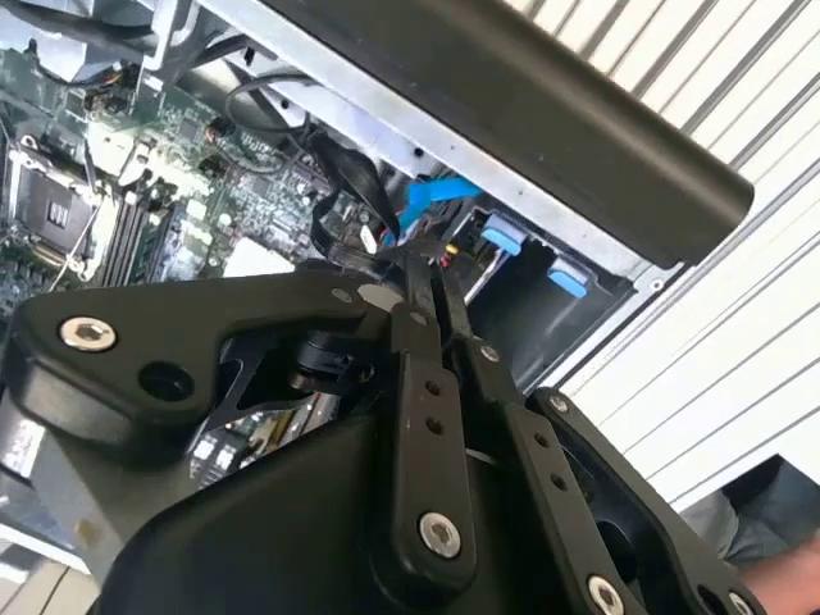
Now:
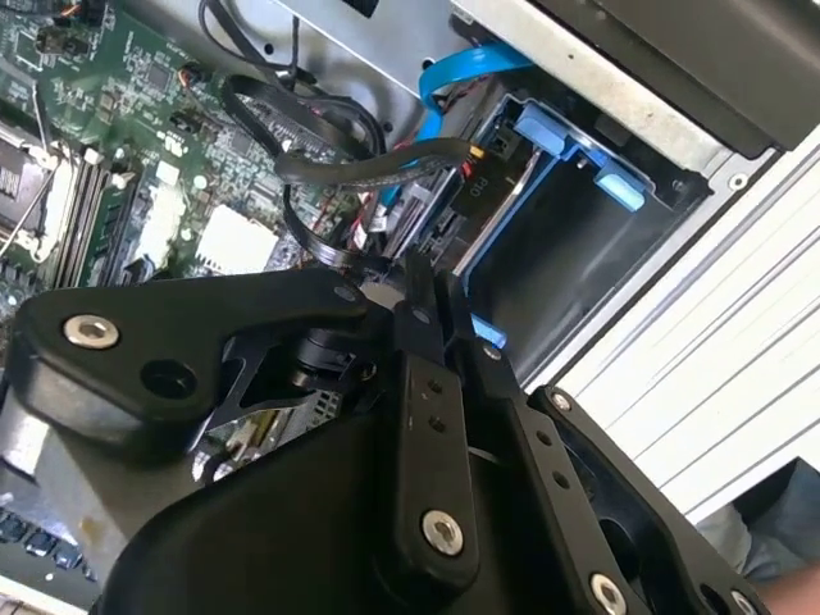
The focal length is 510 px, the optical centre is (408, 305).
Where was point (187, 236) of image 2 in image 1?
[214, 262]
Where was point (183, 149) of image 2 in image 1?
[210, 189]
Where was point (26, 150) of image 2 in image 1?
[73, 189]
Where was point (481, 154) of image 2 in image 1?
[455, 251]
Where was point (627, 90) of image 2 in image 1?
[565, 217]
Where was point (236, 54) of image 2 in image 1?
[256, 111]
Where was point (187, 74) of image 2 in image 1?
[214, 131]
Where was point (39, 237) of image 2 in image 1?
[84, 260]
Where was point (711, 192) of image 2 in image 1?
[636, 291]
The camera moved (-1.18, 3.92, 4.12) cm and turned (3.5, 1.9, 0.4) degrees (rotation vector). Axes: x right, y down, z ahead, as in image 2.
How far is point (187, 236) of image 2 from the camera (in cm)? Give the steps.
Match in image 1: (214, 262)
Lens distortion: small
Corrected for the turn = (214, 262) rotated by (-3.5, -1.9, -0.4) degrees = (195, 294)
Parallax in y = 294 - 236 = 58 px
Pixels from centre = 294 - 305 = -11 px
Depth = (focal length × move down - pixels from centre × move ahead) / parallax = (510 × 3.92 - (-11) × 4.12) / 58 = (1999.2 - (-45.32)) / 58 = 2044.52 / 58 = 35.3 cm
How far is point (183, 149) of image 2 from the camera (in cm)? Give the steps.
Match in image 1: (210, 189)
Lens distortion: small
Corrected for the turn = (210, 189) rotated by (-3.5, -1.9, -0.4) degrees = (192, 221)
Parallax in y = 221 - 149 = 72 px
Pixels from centre = 221 - 305 = -84 px
Depth = (focal length × move down - pixels from centre × move ahead) / parallax = (510 × 3.92 - (-84) × 4.12) / 72 = (1999.2 - (-346.08)) / 72 = 2345.28 / 72 = 32.6 cm
